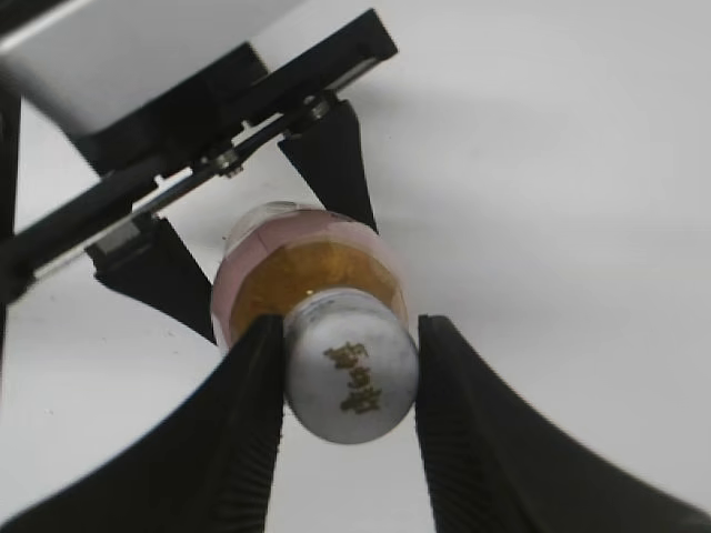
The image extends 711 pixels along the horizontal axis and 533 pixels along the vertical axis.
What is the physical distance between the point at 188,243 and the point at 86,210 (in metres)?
0.153

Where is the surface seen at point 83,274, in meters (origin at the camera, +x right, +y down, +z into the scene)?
(-0.155, 0.016, 0.310)

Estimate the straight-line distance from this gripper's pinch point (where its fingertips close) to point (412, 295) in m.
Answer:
0.223

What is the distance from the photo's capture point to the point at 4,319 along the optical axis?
30.1 centimetres

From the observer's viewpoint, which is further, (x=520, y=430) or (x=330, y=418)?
(x=330, y=418)

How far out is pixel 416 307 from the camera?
1.120 ft

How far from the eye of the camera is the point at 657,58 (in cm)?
36.0

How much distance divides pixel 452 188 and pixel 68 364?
24.8 centimetres

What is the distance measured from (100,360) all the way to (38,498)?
8.4cm

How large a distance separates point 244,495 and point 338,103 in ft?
0.444

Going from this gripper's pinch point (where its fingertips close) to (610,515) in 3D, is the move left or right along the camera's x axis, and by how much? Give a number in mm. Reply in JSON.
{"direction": "right", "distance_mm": 27}

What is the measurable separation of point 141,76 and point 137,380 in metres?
0.254

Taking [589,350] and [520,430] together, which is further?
[589,350]

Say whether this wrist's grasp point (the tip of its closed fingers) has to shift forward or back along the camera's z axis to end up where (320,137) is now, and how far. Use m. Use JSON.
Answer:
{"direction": "forward", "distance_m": 0.064}

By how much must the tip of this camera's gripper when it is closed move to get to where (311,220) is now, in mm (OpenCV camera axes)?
(-12, -33, 37)

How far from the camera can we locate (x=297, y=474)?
33.2cm

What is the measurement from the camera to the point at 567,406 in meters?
0.359

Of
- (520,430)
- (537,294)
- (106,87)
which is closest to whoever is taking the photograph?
(520,430)

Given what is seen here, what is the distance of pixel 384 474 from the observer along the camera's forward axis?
0.341m

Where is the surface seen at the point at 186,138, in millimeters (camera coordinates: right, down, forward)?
(-49, -31, 156)

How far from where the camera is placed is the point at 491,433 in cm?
7.5

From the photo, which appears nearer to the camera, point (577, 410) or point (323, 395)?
point (323, 395)

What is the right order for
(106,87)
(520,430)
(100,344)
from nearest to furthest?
(520,430) → (106,87) → (100,344)

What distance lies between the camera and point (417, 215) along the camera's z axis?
0.339 meters

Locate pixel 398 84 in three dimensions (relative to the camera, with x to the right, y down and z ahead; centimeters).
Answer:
(2.4, -9.9, 33.5)

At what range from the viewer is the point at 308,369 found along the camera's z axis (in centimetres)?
10.7

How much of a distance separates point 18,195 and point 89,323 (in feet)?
0.265
